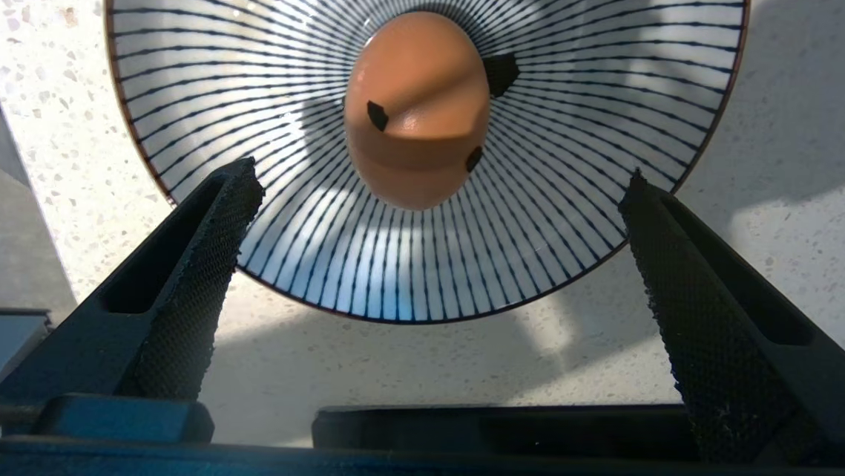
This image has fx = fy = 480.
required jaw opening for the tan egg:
0.041 m
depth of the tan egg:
0.128 m
